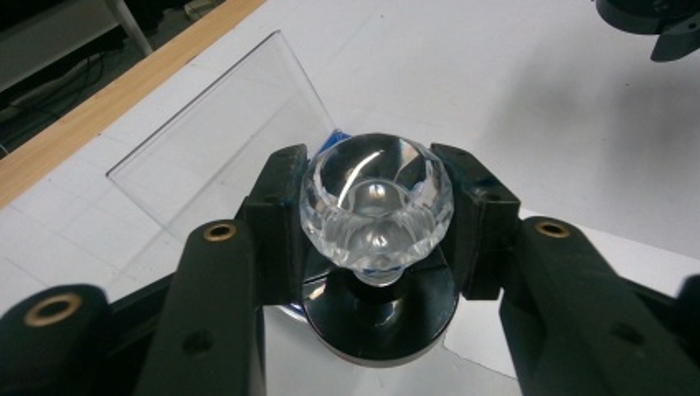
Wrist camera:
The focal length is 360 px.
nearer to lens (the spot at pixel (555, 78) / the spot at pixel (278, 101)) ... spot at pixel (278, 101)
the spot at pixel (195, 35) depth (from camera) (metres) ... 0.456
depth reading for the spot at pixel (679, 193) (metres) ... 0.234
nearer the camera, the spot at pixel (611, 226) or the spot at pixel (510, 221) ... spot at pixel (510, 221)
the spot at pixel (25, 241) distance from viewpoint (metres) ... 0.265
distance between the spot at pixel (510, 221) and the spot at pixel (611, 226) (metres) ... 0.195
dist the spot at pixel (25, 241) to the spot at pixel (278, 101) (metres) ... 0.218
